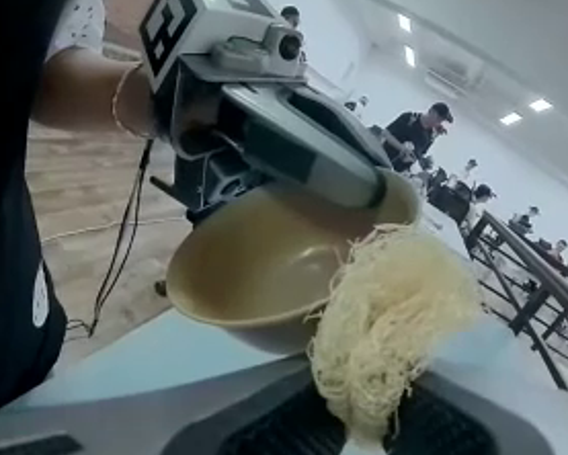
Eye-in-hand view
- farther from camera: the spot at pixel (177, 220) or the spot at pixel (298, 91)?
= spot at pixel (177, 220)
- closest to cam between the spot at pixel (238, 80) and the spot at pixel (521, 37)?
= spot at pixel (238, 80)
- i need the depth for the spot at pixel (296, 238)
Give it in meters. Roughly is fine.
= 0.19
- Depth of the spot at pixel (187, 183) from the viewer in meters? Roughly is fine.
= 0.23
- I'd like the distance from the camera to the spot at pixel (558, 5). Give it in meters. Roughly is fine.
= 1.53
